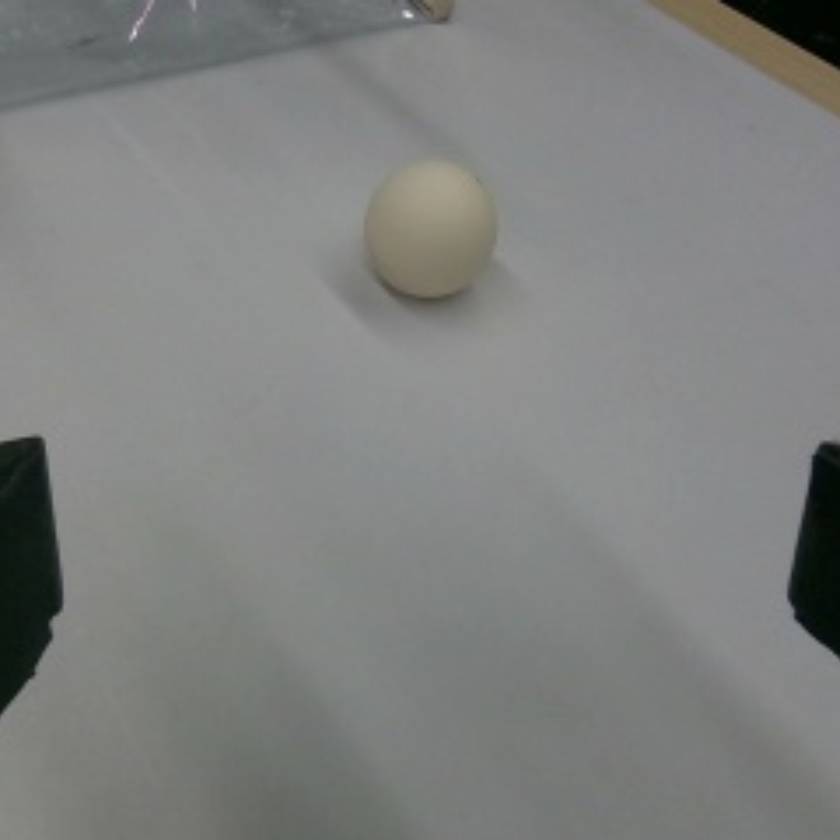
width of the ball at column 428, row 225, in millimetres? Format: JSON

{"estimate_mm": 38}

